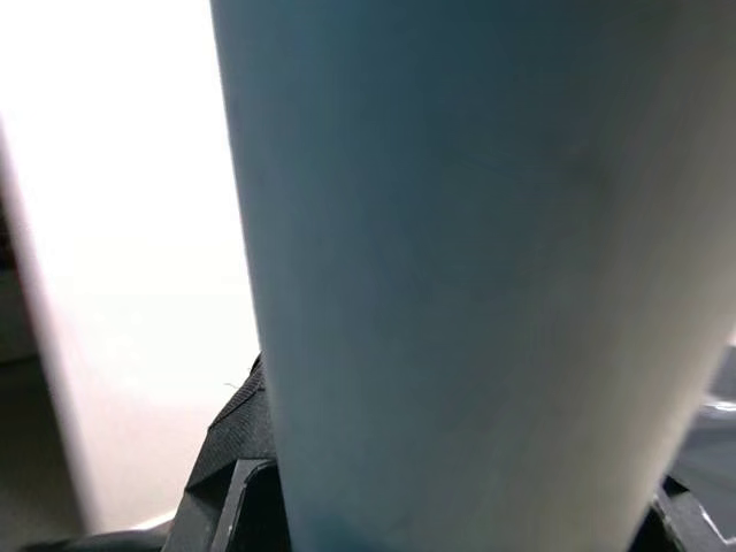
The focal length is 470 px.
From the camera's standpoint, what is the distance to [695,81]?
0.046m

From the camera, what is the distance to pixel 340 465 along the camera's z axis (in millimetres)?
65

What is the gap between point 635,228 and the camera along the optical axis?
49 millimetres

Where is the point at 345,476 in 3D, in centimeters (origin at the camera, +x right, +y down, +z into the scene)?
(-0.3, 2.9, 6.5)

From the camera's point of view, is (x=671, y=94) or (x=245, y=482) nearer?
(x=671, y=94)

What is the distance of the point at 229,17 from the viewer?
0.052 m

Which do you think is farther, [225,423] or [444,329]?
[225,423]

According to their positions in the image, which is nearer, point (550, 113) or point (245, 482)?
point (550, 113)

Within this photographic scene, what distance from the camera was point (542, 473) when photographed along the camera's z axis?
60 mm

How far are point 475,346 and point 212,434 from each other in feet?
0.177

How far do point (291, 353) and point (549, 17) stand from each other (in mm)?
48

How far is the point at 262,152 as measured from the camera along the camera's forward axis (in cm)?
5.5

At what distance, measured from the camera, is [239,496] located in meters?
0.065

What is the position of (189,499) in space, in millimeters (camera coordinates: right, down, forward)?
(-26, 34, 68)

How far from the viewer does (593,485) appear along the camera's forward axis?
6.2cm

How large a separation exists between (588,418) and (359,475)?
0.101ft

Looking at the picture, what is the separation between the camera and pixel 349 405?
6.0 cm

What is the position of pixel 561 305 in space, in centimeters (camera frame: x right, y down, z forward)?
(2.1, 0.4, 5.0)

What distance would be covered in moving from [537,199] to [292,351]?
1.40 inches
